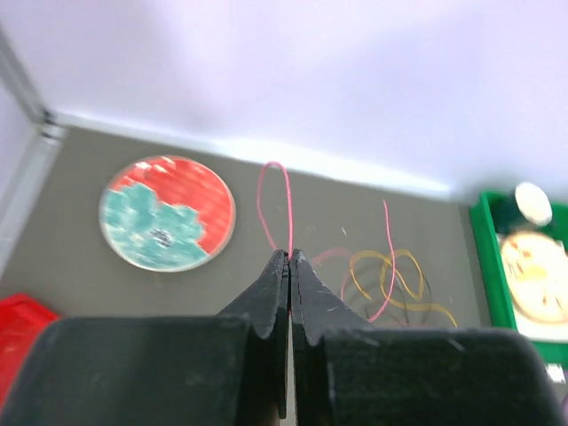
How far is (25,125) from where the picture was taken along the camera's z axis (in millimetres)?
630

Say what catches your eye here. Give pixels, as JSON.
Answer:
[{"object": "pink cable", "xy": [273, 163]}]

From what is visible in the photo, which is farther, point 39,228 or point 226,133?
point 226,133

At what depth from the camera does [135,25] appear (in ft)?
1.616

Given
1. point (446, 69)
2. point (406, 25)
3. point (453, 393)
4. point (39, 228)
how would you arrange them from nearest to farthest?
point (453, 393)
point (406, 25)
point (446, 69)
point (39, 228)

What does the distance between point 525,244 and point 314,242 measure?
48.2 cm

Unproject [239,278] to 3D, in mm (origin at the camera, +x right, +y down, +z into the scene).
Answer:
(-87, 114, 612)

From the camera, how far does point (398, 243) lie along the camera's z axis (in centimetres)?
72.0

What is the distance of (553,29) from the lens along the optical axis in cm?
45.3

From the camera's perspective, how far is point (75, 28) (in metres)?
0.505

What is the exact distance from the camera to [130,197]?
24.01 inches

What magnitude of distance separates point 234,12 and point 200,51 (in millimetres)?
88

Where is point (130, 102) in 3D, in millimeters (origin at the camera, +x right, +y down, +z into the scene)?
(-290, -204, 632)

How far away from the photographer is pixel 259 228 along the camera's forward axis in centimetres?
66.2

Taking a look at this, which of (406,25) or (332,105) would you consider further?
(332,105)

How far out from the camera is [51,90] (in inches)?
24.35

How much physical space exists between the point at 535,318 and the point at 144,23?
876 mm

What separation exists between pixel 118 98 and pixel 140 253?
0.287m
